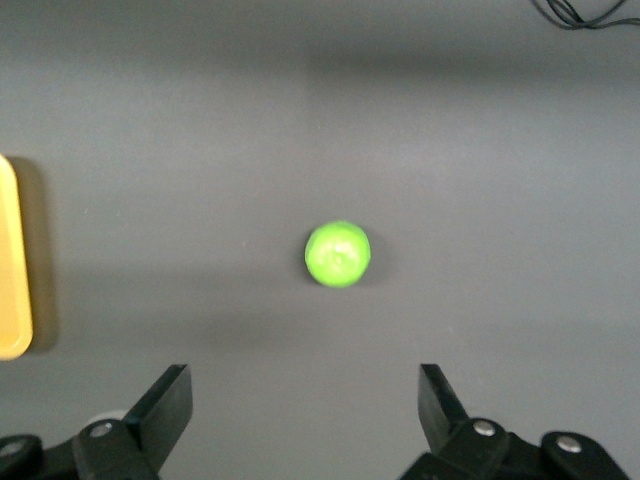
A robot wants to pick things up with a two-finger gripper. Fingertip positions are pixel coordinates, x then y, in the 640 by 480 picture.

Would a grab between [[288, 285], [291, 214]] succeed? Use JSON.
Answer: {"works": false, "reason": "misses"}

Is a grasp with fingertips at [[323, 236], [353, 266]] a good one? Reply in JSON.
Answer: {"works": false, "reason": "too_narrow"}

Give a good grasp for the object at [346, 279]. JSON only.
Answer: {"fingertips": [[299, 257], [375, 248]]}

